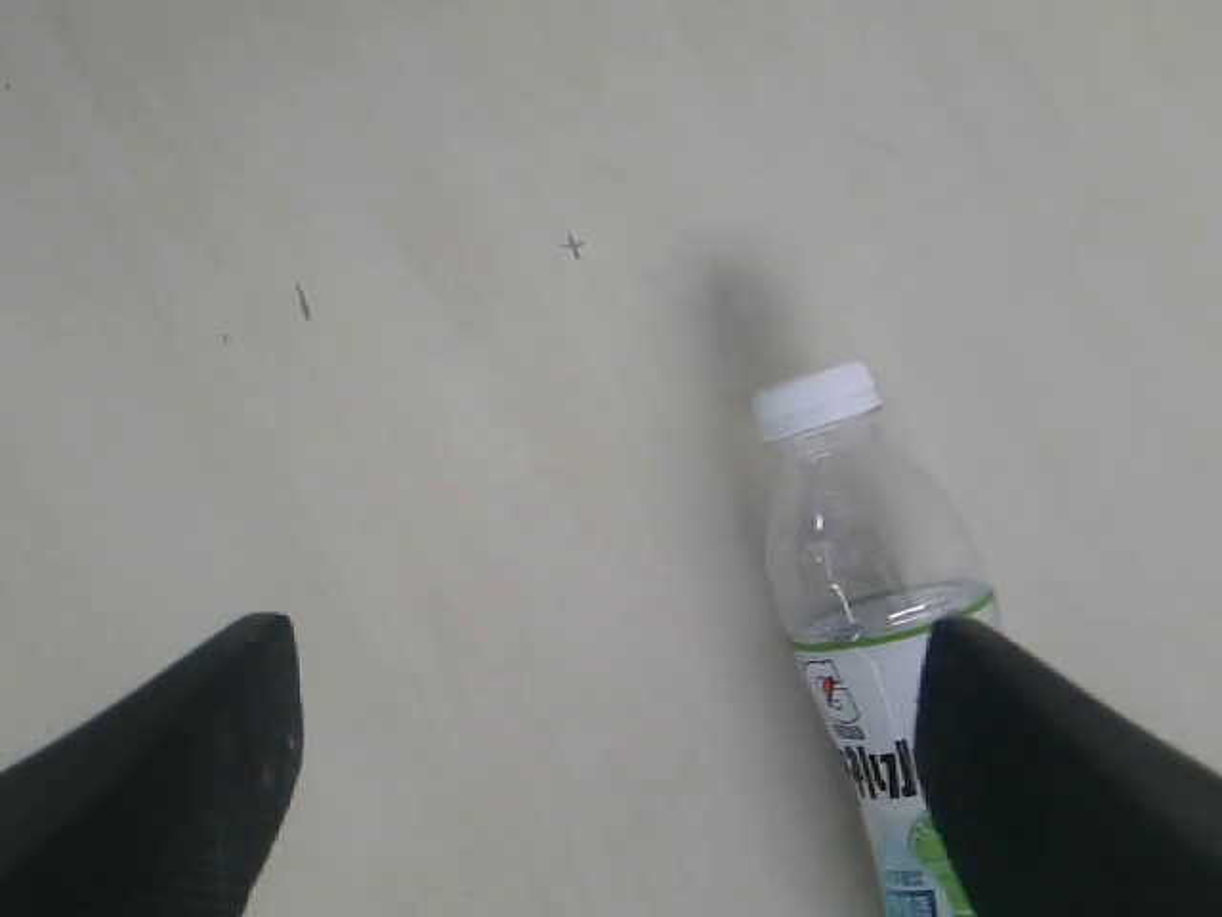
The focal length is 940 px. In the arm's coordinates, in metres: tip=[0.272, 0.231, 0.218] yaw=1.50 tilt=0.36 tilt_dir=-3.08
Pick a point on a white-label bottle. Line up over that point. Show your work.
White-label bottle: pixel (871, 554)
Where the gripper would land: (629, 508)
Offset right in the picture ≈ 0.078 m
Offset up in the picture ≈ -0.008 m
Picture right, in the arm's axes = (cos(yaw), sin(yaw)) = (cos(1.50), sin(1.50)) = (0.071, 0.997)
Picture up, in the arm's axes = (-sin(yaw), cos(yaw)) = (-0.997, 0.071)
Move = offset right × picture right + offset up × picture up = 0.078 × (0.071, 0.997) + (-0.008) × (-0.997, 0.071) = (0.014, 0.077) m
Target = tip + move = (0.272, 0.231) + (0.014, 0.077) = (0.286, 0.308) m
Distance to move = √(0.014² + 0.077²) = 0.078 m
Lined up before the move (within 0.02 m)? 0.078 ≥ 0.02, so no
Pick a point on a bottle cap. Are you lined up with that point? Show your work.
Bottle cap: pixel (808, 402)
Where the gripper would land: (629, 508)
Offset right in the picture ≈ 0.057 m
Offset up in the picture ≈ 0.041 m
Picture right, in the arm's axes = (cos(yaw), sin(yaw)) = (cos(1.50), sin(1.50)) = (0.071, 0.997)
Picture up, in the arm's axes = (-sin(yaw), cos(yaw)) = (-0.997, 0.071)
Move = offset right × picture right + offset up × picture up = 0.057 × (0.071, 0.997) + 0.041 × (-0.997, 0.071) = (-0.037, 0.060) m
Target = tip + move = (0.272, 0.231) + (-0.037, 0.060) = (0.235, 0.291) m
Distance to move = √((-0.037)² + 0.060²) = 0.070 m
Lined up (within 0.02 m)? 0.070 ≥ 0.02, so no
